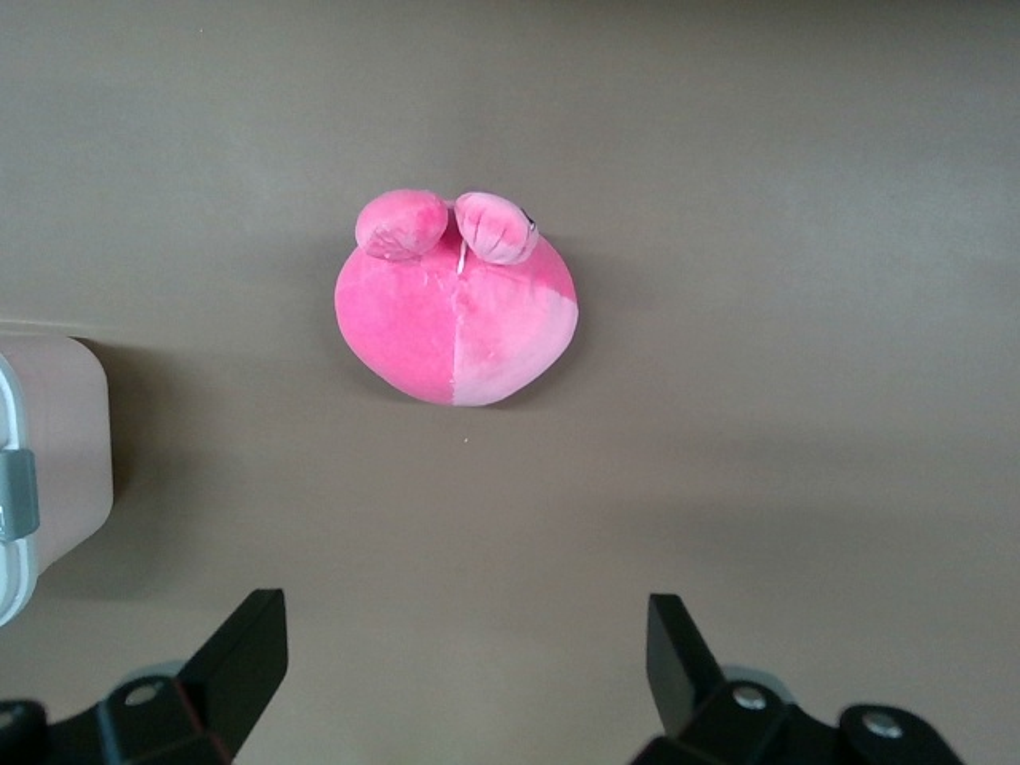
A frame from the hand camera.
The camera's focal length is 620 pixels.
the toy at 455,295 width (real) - 7 inches
